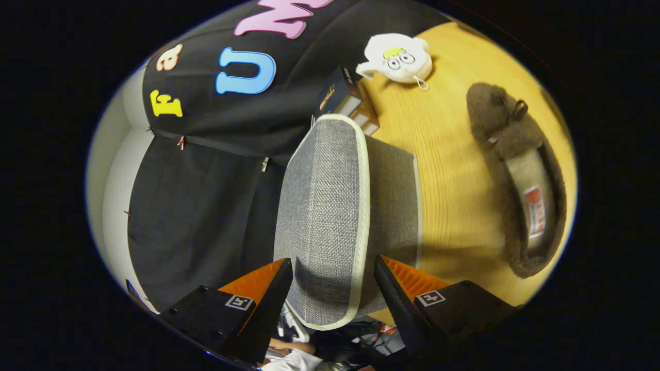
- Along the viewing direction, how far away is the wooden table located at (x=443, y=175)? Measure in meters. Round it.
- I'd say 0.22 meters.
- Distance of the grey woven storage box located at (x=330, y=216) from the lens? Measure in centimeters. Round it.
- It's 14 centimeters away.
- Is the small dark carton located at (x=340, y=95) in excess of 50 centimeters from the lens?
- No.
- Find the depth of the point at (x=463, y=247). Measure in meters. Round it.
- I'd estimate 0.16 meters.
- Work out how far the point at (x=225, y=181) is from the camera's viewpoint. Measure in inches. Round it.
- Its depth is about 39 inches.
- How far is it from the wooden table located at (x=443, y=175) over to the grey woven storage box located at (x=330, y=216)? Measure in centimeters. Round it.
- Around 19 centimeters, point to point.
